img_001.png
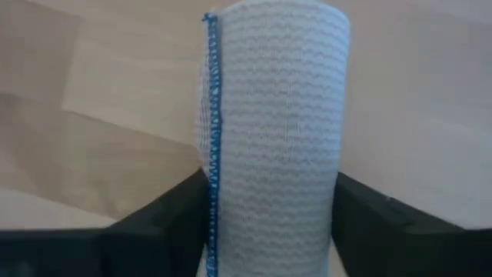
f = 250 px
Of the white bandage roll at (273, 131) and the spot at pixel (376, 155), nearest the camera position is the white bandage roll at (273, 131).
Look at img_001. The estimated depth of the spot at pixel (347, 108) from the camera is 12 cm.
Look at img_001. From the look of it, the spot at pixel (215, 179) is 9 cm from the camera.
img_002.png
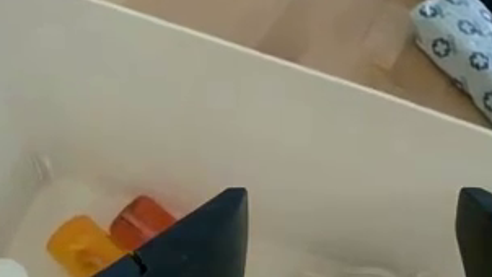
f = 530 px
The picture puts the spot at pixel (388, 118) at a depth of 30 cm.
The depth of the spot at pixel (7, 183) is 38 cm.
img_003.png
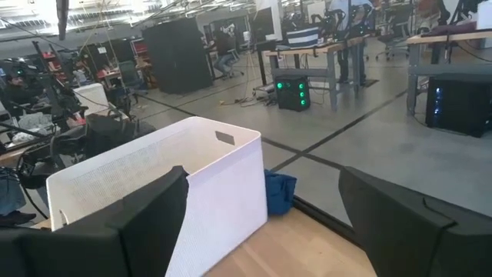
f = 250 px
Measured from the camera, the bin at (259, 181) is 54 cm away.
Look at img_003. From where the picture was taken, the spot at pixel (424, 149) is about 213 cm away.
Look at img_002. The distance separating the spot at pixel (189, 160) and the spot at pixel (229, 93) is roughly 8 cm.
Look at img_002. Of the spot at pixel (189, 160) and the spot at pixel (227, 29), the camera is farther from the spot at pixel (227, 29).
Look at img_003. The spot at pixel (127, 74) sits 525 cm from the camera.
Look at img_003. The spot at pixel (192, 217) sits 44 cm from the camera.
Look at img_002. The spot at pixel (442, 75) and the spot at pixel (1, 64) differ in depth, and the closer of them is the spot at pixel (1, 64).
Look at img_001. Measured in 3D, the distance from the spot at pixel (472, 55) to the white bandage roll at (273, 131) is 10 cm.
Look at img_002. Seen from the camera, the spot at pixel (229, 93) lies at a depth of 32 cm.
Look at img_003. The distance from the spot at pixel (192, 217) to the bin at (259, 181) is 16 cm.
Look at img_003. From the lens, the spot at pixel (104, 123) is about 62 cm away.
